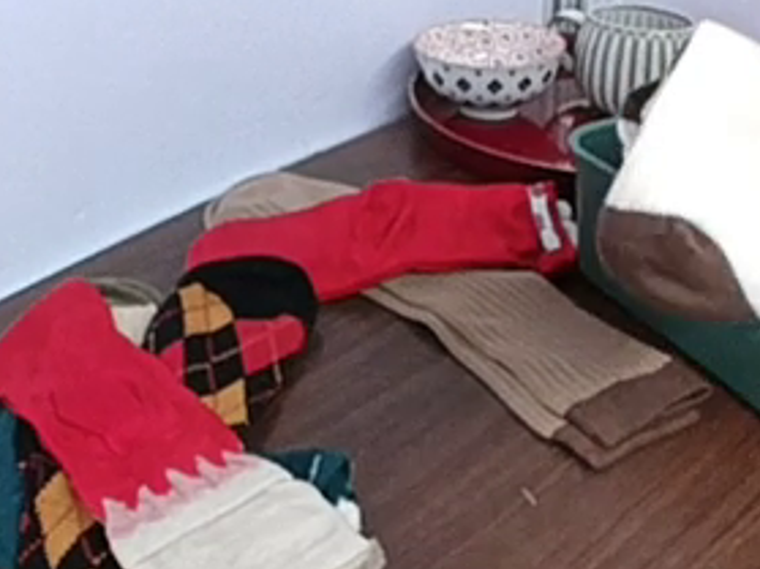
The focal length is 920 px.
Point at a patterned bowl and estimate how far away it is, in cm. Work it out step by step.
Pixel: (488, 66)
Endpoints: (420, 69), (559, 69)
Size in the image = 559 - 420 = 139 px
True size ≈ 10.3 cm
Depth = focal length × true size / size in the image = 920 × 10.3 / 139 = 68.2 cm
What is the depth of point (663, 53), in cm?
62.9
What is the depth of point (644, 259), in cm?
30.2
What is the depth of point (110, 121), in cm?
54.2
